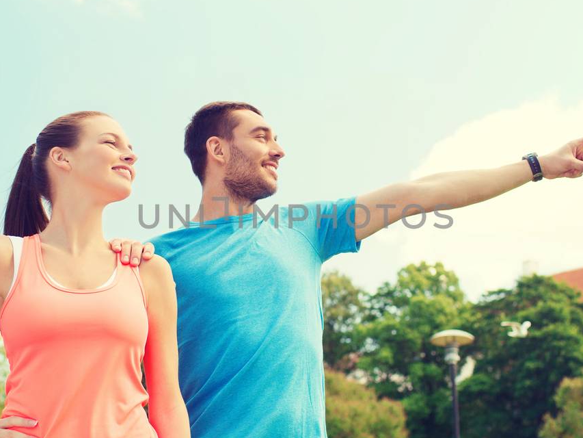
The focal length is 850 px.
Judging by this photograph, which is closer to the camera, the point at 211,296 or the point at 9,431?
the point at 9,431

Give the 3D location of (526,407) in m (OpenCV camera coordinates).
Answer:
(9.33, 7.47, 33.69)

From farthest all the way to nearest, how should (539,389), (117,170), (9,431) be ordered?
(539,389)
(117,170)
(9,431)

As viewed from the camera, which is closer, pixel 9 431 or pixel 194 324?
pixel 9 431

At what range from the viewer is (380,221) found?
3523mm

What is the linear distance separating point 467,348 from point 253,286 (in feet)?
119

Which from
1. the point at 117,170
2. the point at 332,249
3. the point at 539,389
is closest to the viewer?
the point at 117,170

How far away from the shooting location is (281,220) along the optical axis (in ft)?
11.5

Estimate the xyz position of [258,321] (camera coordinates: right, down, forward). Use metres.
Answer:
(-0.12, 0.36, 2.99)

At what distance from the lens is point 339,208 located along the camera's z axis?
3.53 meters

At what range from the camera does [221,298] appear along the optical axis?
304 centimetres

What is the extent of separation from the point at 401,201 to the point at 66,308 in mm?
1661

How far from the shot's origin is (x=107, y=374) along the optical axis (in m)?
2.33

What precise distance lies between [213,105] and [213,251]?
0.85 m

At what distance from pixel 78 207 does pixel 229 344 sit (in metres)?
0.72

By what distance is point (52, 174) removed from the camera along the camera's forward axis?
275 centimetres

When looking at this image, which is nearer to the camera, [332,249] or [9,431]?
[9,431]

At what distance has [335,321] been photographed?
4091cm

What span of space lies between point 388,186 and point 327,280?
124 ft

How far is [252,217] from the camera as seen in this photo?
136 inches

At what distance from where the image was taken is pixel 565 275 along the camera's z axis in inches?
2503

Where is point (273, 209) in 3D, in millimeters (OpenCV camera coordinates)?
(-78, -39, 3559)

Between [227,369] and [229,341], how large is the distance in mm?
100
